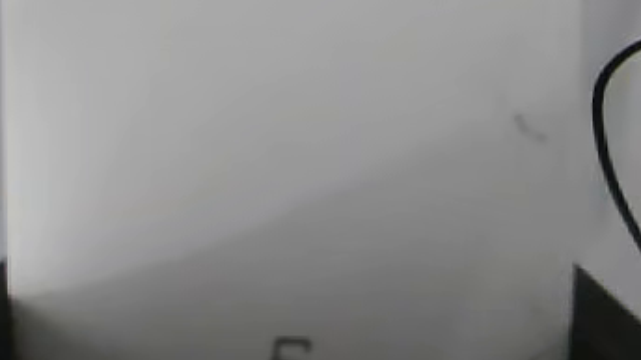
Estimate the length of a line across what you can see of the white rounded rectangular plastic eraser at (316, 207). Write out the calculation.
Actual span: about 6.0 cm
Opposite edges: (8, 207), (571, 207)
Apparent span = 571 - 8 = 563 px
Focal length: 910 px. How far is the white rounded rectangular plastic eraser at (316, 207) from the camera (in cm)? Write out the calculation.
Distance = focal length * actual span / apparent span = 910 * 6.0 / 563 = 9.7 cm
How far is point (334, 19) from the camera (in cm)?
9.4
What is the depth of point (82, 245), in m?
0.098
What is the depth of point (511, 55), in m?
0.095
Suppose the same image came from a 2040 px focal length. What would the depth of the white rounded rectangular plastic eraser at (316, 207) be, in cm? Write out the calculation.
Distance = focal length * actual span / apparent span = 2040 * 6.0 / 563 = 21.7 cm
